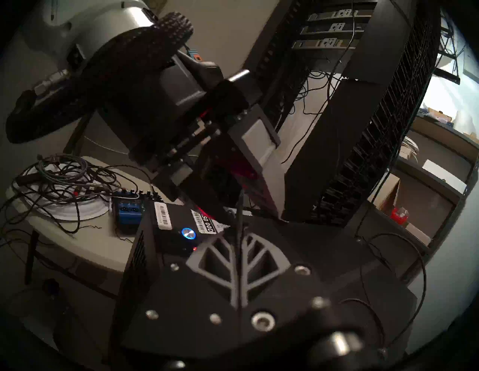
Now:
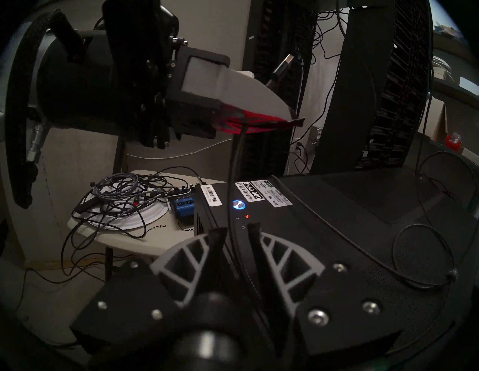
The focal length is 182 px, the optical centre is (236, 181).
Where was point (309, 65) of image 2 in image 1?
[287, 113]
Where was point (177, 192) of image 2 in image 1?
[124, 195]
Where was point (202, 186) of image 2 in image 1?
[156, 203]
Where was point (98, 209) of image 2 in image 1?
[37, 188]
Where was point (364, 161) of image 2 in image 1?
[312, 215]
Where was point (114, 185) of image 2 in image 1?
[60, 166]
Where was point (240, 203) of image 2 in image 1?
[191, 233]
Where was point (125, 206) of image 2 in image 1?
[64, 193]
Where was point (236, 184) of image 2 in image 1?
[192, 211]
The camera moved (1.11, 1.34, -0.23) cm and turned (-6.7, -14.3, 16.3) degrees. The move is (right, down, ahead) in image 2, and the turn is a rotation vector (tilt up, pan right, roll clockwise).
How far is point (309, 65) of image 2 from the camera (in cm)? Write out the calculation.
Match in image 1: (287, 113)
Lens distortion: too large to triangulate
Depth ≈ 96.8 cm
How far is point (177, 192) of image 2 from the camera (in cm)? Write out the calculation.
Match in image 1: (124, 195)
Lens distortion: too large to triangulate
Depth ≈ 58.4 cm
